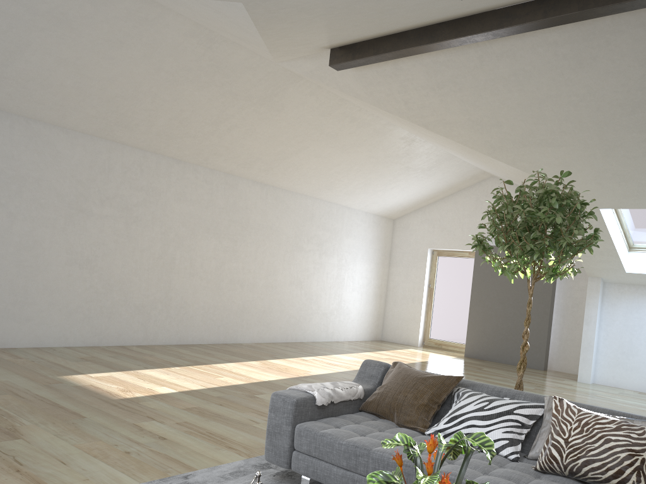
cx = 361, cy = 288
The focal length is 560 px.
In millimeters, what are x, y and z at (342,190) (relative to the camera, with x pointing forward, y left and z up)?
(10591, 369, 1851)

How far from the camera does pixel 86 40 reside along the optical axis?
223 inches

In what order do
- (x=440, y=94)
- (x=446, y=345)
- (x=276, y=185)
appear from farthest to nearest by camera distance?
(x=446, y=345)
(x=276, y=185)
(x=440, y=94)

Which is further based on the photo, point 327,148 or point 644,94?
point 327,148

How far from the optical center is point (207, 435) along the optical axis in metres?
4.00

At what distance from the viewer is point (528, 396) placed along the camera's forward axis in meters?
3.08

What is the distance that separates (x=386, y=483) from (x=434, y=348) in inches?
427

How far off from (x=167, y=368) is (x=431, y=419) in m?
4.24

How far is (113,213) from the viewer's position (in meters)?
7.61

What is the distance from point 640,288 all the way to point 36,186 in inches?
340

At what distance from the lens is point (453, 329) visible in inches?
469

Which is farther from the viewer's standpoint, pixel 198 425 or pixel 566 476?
pixel 198 425

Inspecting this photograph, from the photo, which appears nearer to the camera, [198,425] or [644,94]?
[198,425]

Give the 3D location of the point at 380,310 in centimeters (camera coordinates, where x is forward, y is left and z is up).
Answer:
(1265, -43, -50)

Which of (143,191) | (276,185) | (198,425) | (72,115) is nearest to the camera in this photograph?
(198,425)

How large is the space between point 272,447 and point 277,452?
42 mm

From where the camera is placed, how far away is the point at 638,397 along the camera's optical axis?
8084 mm

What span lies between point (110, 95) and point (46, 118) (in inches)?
35.4

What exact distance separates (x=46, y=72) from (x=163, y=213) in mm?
2547

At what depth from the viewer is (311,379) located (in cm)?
673

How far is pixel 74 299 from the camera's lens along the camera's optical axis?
730 centimetres

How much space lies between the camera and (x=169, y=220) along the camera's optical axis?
828 cm

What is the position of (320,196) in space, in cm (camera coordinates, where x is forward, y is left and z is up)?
(1065, 79, 175)
